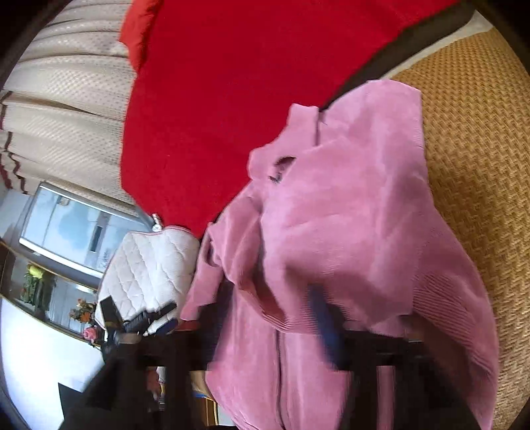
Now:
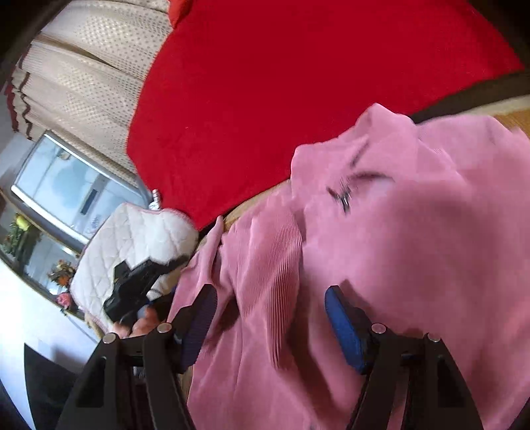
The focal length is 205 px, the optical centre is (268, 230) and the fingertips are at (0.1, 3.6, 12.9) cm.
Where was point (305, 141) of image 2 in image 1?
[259, 141]
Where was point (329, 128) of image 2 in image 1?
[272, 126]
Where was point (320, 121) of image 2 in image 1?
[264, 123]
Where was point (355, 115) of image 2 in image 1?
[287, 109]
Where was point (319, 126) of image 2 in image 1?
[265, 127]
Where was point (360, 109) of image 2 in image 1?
[289, 103]
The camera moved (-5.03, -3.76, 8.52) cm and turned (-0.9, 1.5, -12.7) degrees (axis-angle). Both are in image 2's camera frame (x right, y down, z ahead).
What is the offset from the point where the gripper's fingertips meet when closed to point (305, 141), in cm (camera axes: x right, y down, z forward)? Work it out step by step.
Match in image 1: (259, 141)
Lens distortion: too large to triangulate
Depth by eye ≈ 30.8 cm
Right of the camera ≈ 6.1 cm
Down from the camera ≈ -14.7 cm
Offset = (right, down, depth) - fingertips = (6.1, -14.7, 30.8) - (0.1, 3.6, 12.9) = (6.0, -18.3, 17.9) cm
Between the fingers? no
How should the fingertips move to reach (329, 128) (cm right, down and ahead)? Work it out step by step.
Match in image 1: (272, 126)
Lens distortion: too large to triangulate
Depth by eye ≈ 27.5 cm
Right of the camera ≈ 9.3 cm
Down from the camera ≈ -15.6 cm
Offset = (right, down, depth) - fingertips = (9.3, -15.6, 27.5) - (0.1, 3.6, 12.9) = (9.2, -19.2, 14.6) cm
Between the fingers? no
